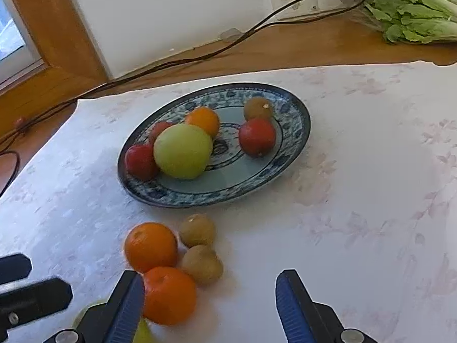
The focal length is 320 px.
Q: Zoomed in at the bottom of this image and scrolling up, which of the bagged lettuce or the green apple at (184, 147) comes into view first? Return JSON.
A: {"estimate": "the green apple"}
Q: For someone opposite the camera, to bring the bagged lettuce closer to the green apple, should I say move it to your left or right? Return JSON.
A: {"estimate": "right"}
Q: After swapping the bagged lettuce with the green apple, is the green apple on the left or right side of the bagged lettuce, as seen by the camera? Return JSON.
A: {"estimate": "right"}
